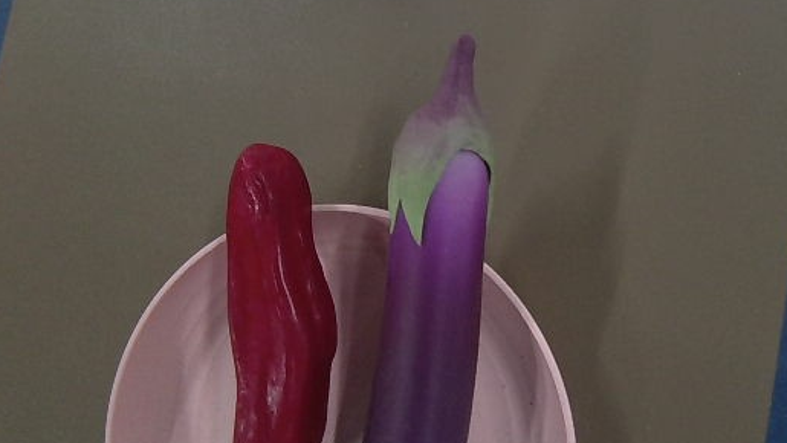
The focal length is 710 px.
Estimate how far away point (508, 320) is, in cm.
28.4
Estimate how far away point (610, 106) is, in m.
0.307
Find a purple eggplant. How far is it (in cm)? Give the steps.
Pixel: (414, 440)
Edges: (386, 291), (480, 305)
Span in the image = √((480 - 386)² + (305 - 291)²) = 95 px
True span ≈ 3.5 cm
Distance = focal length · true span / span in the image = 710 · 3.5 / 95 = 26.2 cm
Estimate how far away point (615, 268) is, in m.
0.300
